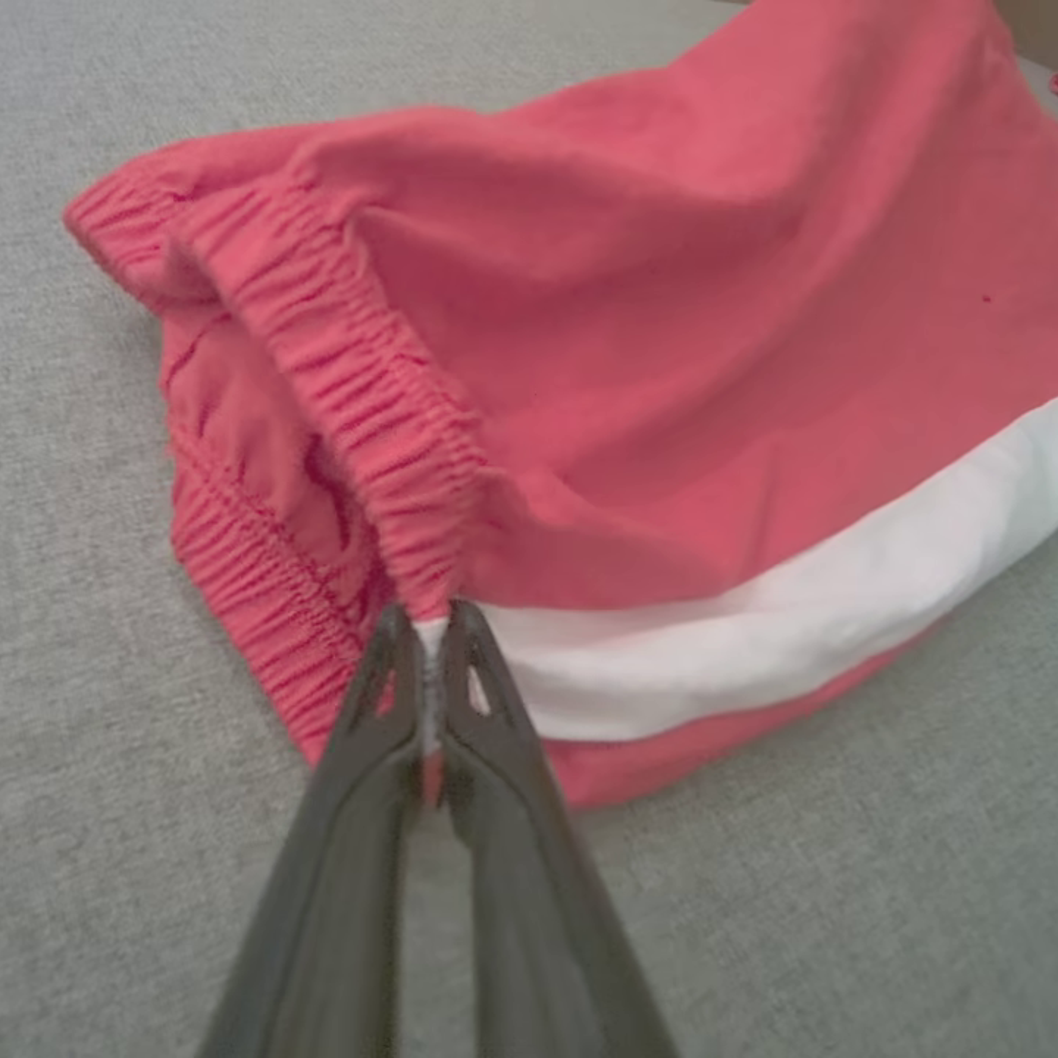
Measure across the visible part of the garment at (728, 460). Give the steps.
True size ≈ 13.8 cm
Edges: (601, 80), (812, 710)
Size in pixels = √((812 - 601)² + (710 - 80)²) = 664 px
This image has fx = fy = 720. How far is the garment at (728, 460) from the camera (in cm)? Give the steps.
Depth = focal length · true size / size in pixels = 720 · 13.8 / 664 = 15.0 cm
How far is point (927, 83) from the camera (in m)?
0.168
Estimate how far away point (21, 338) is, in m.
0.150
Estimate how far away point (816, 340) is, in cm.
15.7
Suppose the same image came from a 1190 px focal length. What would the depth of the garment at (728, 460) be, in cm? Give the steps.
Depth = focal length · true size / size in pixels = 1190 · 13.8 / 664 = 24.7 cm
